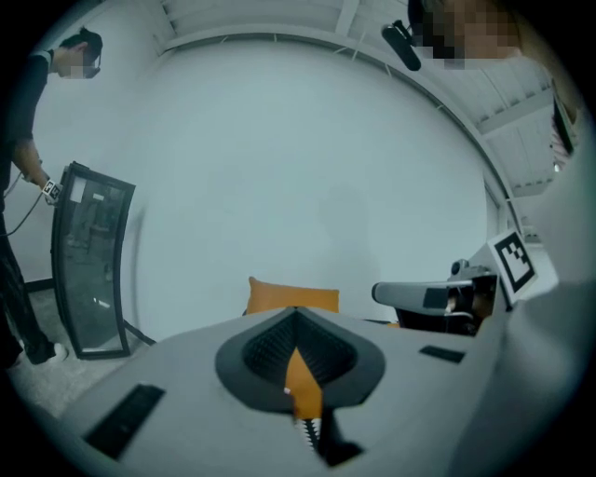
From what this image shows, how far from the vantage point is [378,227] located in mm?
668

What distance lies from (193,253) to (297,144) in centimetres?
74.7

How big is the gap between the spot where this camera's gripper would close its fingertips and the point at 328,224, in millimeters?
564

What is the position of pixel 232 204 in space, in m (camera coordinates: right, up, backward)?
(-0.299, 0.159, -0.605)

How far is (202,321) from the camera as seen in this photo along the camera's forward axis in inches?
23.13

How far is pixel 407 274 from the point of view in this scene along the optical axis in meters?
0.680

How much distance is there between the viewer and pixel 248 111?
0.608m

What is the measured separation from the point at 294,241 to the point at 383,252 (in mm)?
467

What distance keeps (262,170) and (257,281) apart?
503 millimetres

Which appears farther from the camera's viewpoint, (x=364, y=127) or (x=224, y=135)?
(x=364, y=127)

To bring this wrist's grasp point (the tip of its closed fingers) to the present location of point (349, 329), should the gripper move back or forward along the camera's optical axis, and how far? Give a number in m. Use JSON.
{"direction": "back", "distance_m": 0.042}

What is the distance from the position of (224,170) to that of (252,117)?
1.154 ft

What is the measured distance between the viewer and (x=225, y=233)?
602 millimetres

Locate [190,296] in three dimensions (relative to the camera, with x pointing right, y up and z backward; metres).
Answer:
(-0.542, -0.295, -0.583)

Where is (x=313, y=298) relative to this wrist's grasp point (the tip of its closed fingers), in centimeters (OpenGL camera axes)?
(5.5, -17.9, -40.8)

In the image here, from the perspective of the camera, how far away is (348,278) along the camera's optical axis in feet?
2.129

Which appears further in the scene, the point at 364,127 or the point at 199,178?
the point at 364,127

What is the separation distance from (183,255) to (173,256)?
6.8 cm

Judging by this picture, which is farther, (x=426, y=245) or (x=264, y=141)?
(x=426, y=245)

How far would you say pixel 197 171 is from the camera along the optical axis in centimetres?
58.6

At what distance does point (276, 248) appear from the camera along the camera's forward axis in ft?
2.038

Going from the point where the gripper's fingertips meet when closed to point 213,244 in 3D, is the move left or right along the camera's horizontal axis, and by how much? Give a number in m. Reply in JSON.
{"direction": "left", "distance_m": 0.396}

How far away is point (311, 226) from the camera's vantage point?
2.088ft

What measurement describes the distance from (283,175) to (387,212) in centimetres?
57.7

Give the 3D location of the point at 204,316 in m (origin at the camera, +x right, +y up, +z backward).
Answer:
(-0.475, -0.398, -0.589)
